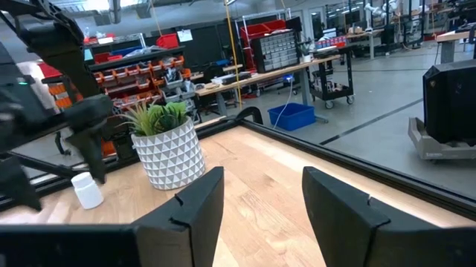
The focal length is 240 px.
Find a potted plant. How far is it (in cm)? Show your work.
Pixel: (164, 134)
Opposite edges: (138, 155), (194, 129)
Size in the image = √((194 - 138)² + (155 - 129)²) = 62 px
True size ≈ 12.4 cm
Distance = focal length × true size / size in the image = 240 × 12.4 / 62 = 48.0 cm
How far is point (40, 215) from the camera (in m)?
0.521
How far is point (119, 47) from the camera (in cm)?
340.4
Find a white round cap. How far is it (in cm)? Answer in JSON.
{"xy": [82, 180], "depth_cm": 49.1}
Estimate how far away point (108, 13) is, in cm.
417.2
